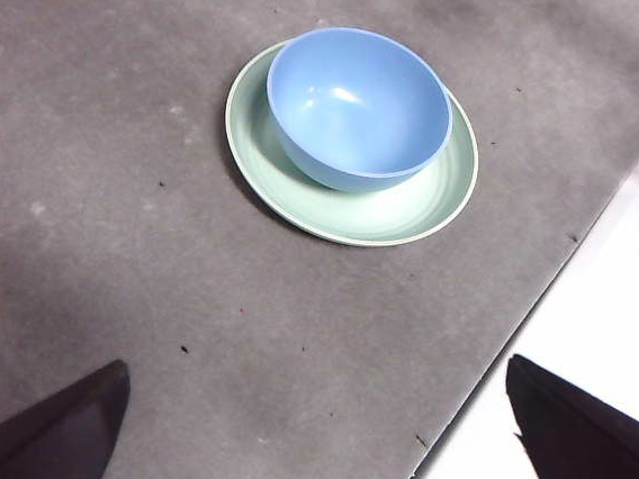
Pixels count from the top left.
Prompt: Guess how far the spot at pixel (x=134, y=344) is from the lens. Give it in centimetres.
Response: Approximately 31.0 centimetres

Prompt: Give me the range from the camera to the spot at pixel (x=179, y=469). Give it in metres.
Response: Approximately 0.284 metres

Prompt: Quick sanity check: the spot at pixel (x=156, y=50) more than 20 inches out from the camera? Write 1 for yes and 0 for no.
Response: 0

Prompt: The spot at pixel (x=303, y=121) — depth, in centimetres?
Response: Approximately 40.6 centimetres

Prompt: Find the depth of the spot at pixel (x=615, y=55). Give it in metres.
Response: Approximately 0.557 metres

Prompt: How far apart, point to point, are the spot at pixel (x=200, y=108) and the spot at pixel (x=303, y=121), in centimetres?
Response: Approximately 8.1 centimetres

